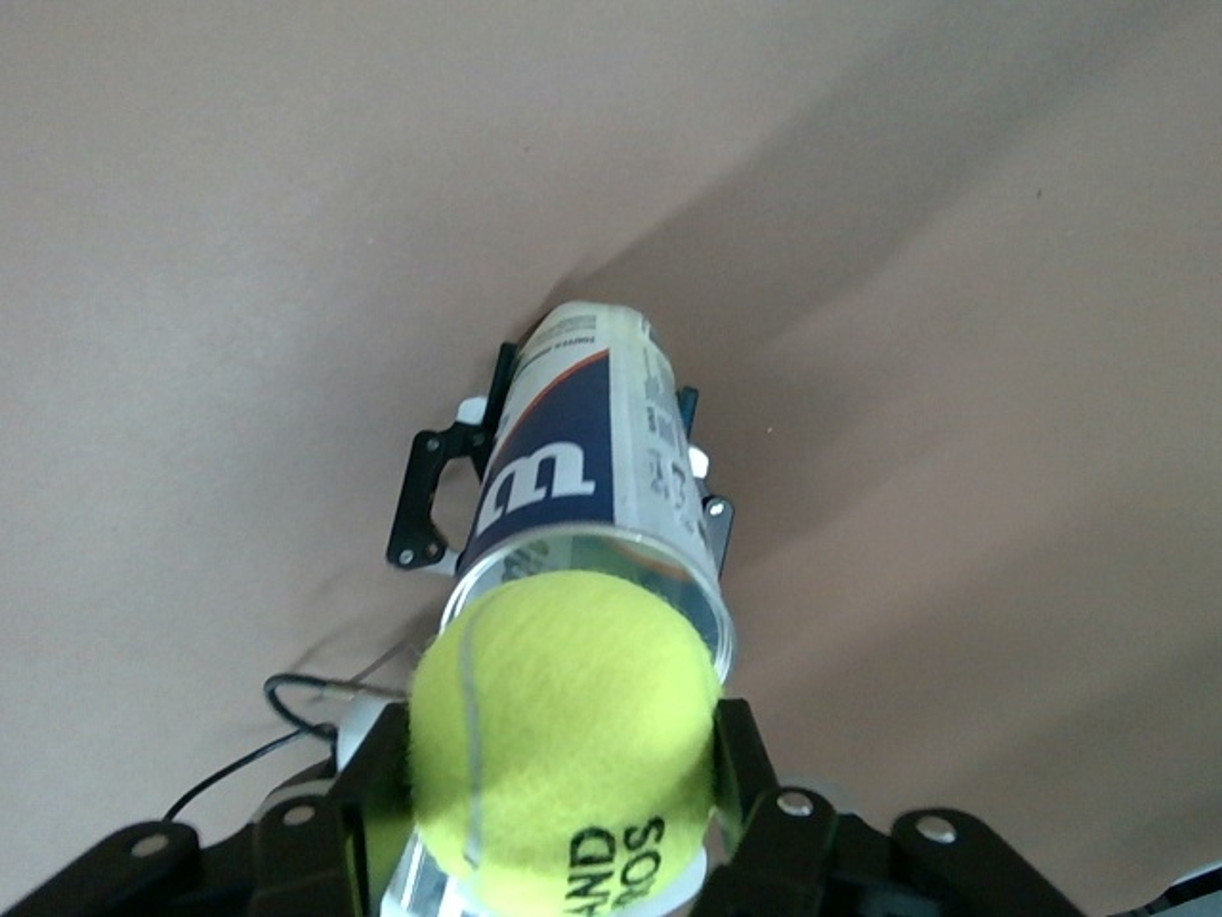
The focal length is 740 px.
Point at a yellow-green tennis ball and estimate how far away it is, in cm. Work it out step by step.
Position in the image: (562, 705)
Endpoints: (411, 744), (711, 744)
Span in pixels = 711 - 411 = 300 px
Real span: about 5.6 cm
Distance from the camera = focal length * real span / span in pixels = 740 * 5.6 / 300 = 13.8 cm
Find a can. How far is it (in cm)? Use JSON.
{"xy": [592, 488], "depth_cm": 20.5}
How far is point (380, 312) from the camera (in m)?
0.358
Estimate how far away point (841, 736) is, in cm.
52.9
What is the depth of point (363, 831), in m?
0.118
